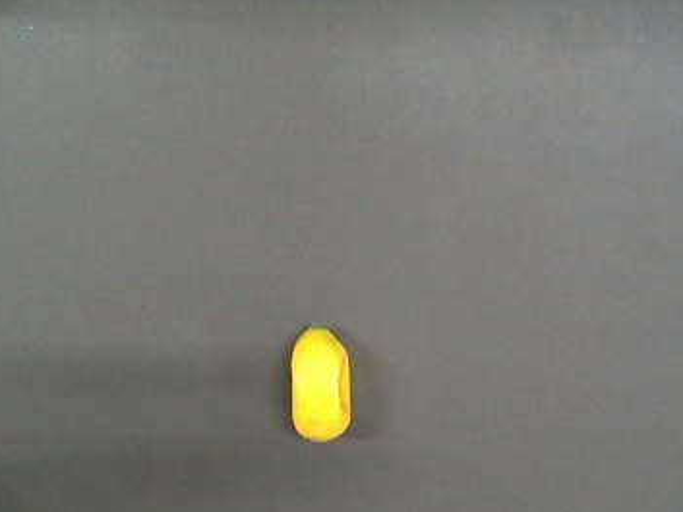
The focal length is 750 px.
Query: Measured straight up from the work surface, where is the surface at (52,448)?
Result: 0.0 centimeters
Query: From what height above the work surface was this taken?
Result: 57.1 centimeters
